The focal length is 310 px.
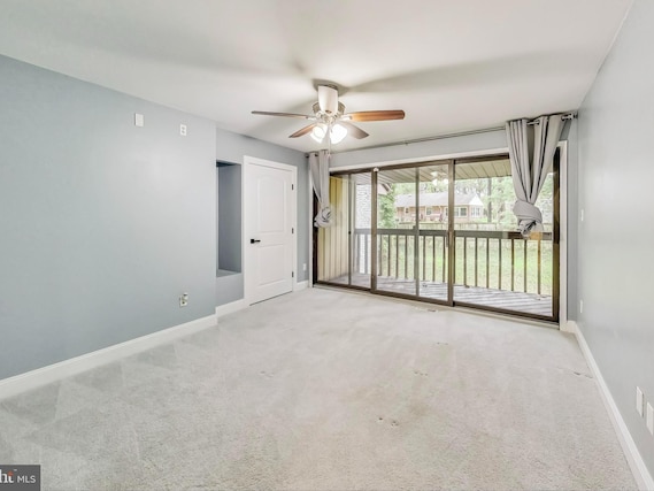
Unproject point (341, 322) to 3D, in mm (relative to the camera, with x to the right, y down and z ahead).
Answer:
(177, 904, 3625)

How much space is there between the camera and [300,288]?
524 cm

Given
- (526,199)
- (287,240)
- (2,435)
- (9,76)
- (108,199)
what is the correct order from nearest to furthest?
(2,435)
(9,76)
(108,199)
(526,199)
(287,240)

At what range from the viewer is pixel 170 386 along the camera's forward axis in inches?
88.9

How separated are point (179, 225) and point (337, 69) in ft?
7.21

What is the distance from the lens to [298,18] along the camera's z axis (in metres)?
1.77

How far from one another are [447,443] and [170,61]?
3.04 m

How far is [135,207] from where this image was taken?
9.48 ft

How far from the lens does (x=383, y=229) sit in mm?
4909

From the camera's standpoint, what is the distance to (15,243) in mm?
2209

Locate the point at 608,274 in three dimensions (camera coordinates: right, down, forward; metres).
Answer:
(1.84, 0.19, 2.02)

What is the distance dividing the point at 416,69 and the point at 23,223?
309 centimetres

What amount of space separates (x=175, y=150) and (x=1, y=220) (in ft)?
4.90

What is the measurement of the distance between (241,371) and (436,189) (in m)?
3.39

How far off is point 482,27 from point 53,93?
9.98ft

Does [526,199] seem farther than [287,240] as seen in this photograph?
No

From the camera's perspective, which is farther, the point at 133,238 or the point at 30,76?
the point at 133,238

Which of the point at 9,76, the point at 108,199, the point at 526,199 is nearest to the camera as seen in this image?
the point at 9,76

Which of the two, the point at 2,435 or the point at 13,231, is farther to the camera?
the point at 13,231

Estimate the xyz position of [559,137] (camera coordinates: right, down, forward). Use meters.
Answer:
(2.46, -1.14, 3.26)

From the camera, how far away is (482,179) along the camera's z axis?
4.13m

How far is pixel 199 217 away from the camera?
137 inches

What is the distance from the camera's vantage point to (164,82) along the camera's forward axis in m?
2.58
